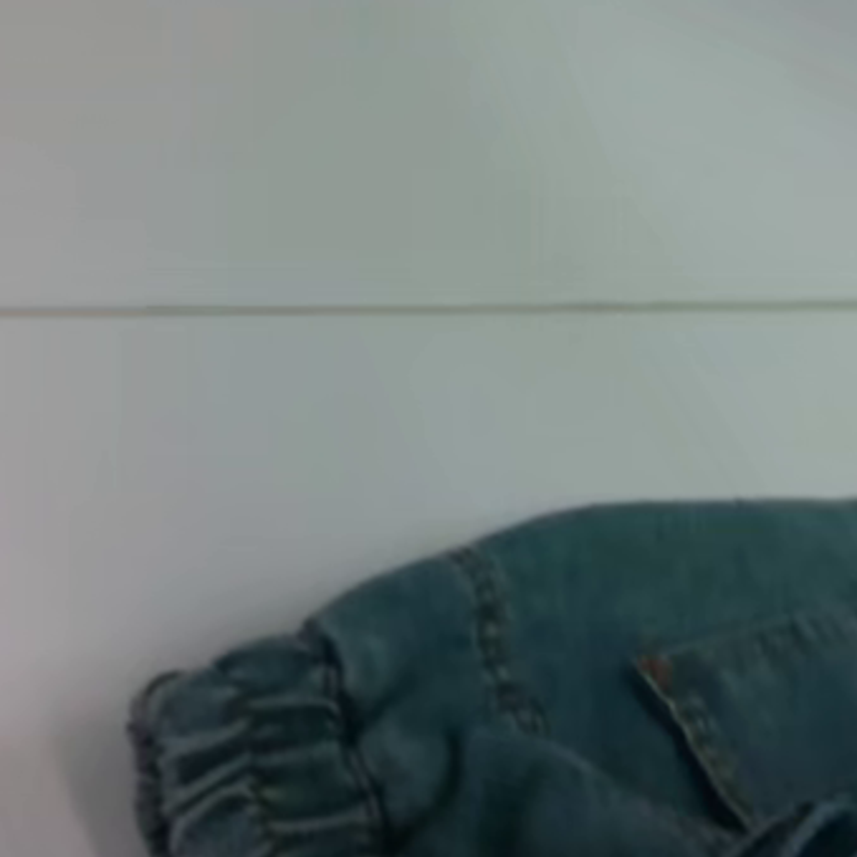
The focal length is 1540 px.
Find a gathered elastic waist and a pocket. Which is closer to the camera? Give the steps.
Gathered elastic waist: pixel (259, 802), depth ≈ 29.5 cm
Pocket: pixel (792, 709), depth ≈ 37.2 cm
Compare the depths: 29.5 < 37.2
Closer: gathered elastic waist
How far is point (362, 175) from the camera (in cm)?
49.8
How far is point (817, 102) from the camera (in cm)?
69.4
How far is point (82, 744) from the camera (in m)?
0.299
